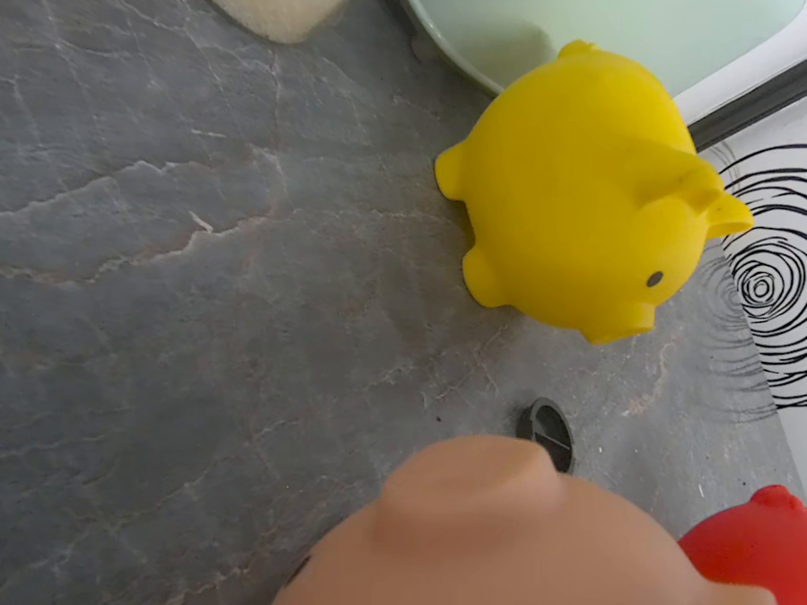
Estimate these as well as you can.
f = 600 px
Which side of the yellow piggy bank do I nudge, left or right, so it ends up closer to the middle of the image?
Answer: right
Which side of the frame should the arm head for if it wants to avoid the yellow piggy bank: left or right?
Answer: left
